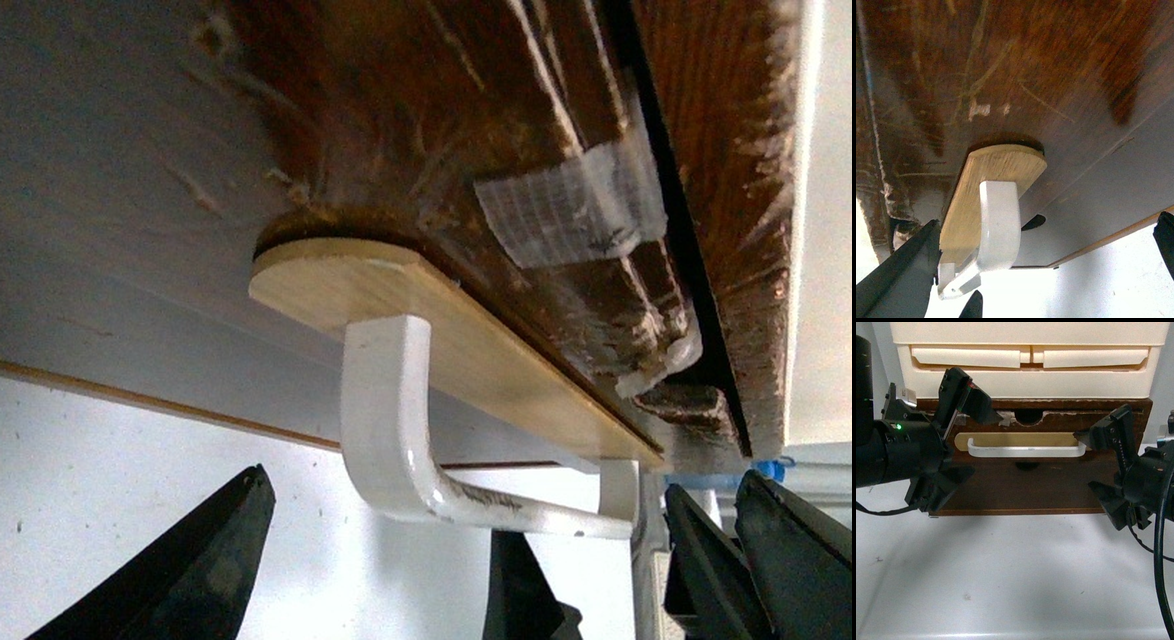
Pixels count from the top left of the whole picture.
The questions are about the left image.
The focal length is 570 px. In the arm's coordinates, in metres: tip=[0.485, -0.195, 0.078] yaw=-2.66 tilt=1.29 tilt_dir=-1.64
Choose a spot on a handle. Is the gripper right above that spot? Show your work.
Handle: pixel (398, 460)
Spot straight below the gripper: (5, 520)
Gap right in the picture ≈ -0.026 m (measured in the arm's xy plane; from this camera angle, the point appears right of the landing spot)
Gap up in the picture ≈ -0.004 m
Picture right, in the arm's axes = (cos(yaw), sin(yaw)) = (cos(-2.66), sin(-2.66)) = (-0.886, -0.463)
Picture up, in the arm's axes = (-sin(yaw), cos(yaw)) = (0.463, -0.886)
Move = gap right × picture right + gap up × picture up = -0.026 × (-0.886, -0.463) + (-0.004) × (0.463, -0.886) = (0.021, 0.016) m
Target = tip + move = (0.485, -0.195) + (0.021, 0.016) = (0.506, -0.179) m
Length of the move = √(0.021² + 0.016²) = 0.026 m
Lined up (within 0.02 m)? 0.026 ≥ 0.02, so no
